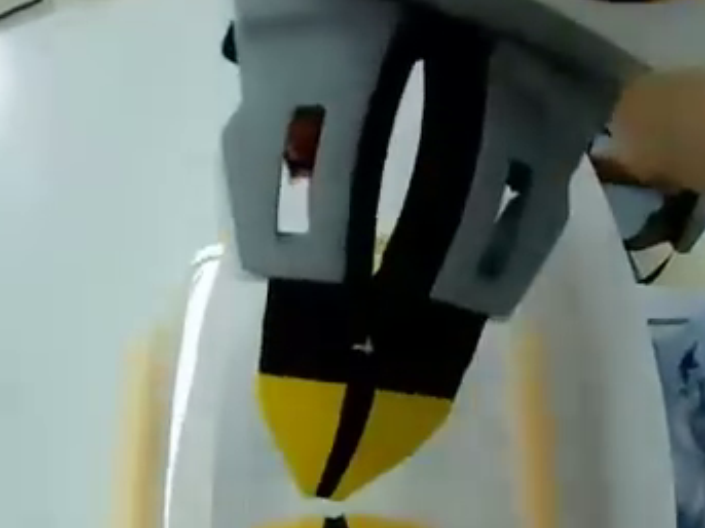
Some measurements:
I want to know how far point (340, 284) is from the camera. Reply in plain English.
Point (340, 284) lies at roughly 8.8 centimetres from the camera.
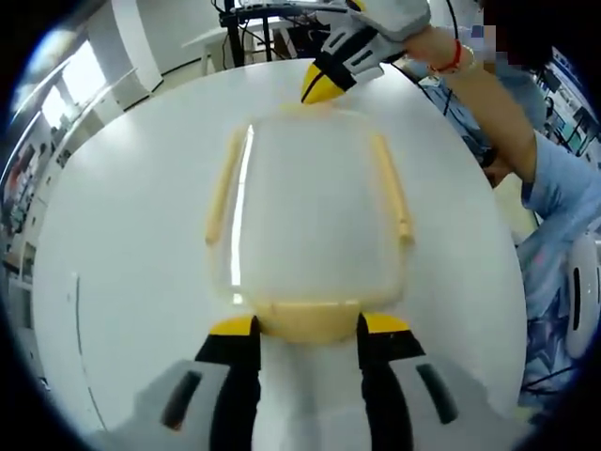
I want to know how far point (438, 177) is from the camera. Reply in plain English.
Point (438, 177) lies at roughly 16.8 centimetres from the camera.
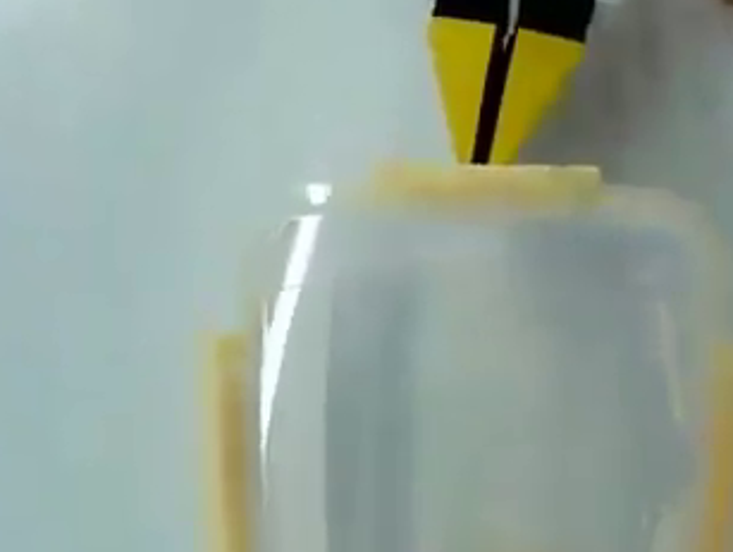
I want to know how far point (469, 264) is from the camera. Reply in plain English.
Point (469, 264) lies at roughly 20.3 centimetres from the camera.
